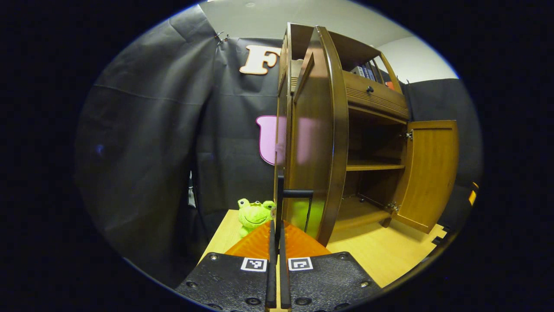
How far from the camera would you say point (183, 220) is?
Roughly 48.5 centimetres.
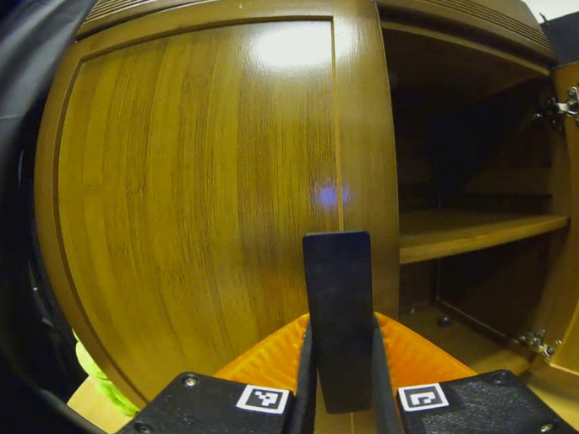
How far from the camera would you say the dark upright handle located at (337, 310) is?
Roughly 11.9 centimetres.
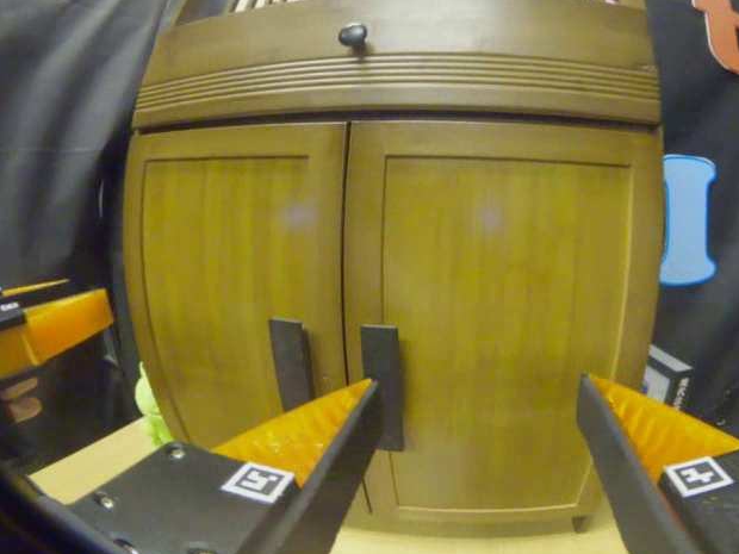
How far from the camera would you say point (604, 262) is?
Roughly 28.7 centimetres.
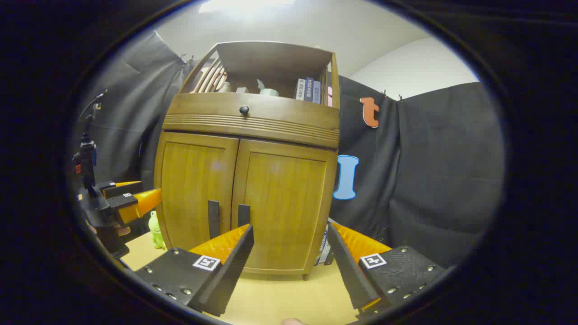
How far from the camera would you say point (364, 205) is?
Roughly 89.2 centimetres.
